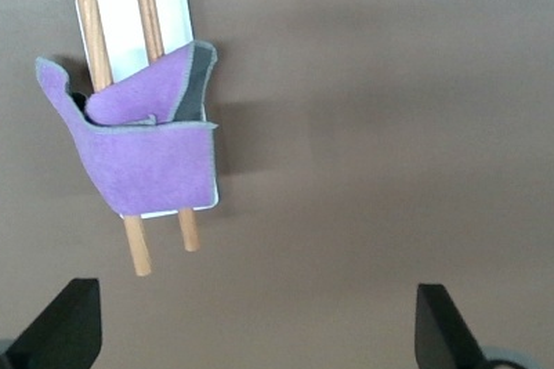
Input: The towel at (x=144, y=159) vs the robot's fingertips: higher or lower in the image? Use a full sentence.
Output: In the image, the towel at (x=144, y=159) appears higher than the robot's fingertips.
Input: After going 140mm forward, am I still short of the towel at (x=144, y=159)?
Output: Yes.
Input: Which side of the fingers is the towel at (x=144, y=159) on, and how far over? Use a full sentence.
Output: The lateral shift required before the jaws line up with the towel at (x=144, y=159) is 107mm to the left.
